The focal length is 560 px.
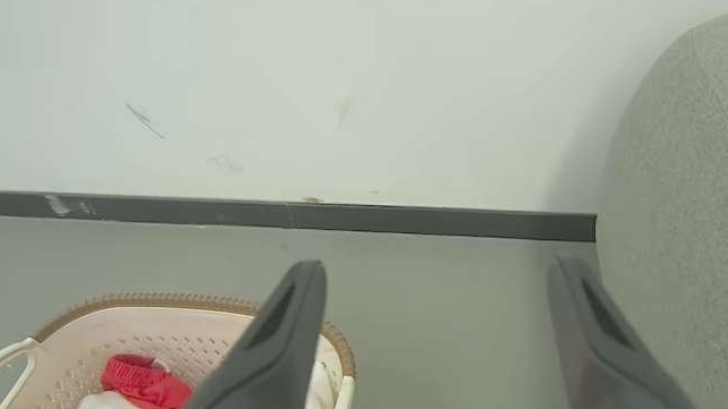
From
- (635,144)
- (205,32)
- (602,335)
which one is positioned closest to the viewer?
(602,335)

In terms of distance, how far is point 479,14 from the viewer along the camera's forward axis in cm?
53.6

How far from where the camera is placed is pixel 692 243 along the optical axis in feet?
0.999

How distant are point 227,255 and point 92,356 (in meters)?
0.259

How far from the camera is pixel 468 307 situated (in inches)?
25.71

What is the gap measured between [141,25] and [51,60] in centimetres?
14.1

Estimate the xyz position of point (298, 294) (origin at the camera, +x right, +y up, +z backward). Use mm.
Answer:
(-11, -16, -99)

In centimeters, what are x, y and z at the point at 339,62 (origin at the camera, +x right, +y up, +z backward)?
(-2.3, 14.7, -60.7)

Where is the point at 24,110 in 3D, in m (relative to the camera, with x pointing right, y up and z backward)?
(-0.429, 0.118, -0.753)

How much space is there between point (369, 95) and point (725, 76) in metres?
0.360

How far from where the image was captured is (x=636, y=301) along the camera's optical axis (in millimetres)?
372

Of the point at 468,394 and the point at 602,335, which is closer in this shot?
the point at 602,335

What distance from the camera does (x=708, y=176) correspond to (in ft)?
1.017

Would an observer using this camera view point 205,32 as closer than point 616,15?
No

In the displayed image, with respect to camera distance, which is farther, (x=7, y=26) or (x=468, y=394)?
(x=7, y=26)

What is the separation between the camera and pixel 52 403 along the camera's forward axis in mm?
504

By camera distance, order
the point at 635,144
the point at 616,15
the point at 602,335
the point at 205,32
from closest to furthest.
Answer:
1. the point at 602,335
2. the point at 635,144
3. the point at 616,15
4. the point at 205,32

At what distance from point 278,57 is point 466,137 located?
8.67 inches

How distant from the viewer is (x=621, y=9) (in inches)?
19.74

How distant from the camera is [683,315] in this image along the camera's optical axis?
0.296 m

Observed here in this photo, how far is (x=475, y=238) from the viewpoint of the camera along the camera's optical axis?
0.734 m

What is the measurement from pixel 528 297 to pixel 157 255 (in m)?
0.499

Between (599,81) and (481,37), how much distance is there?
0.408ft
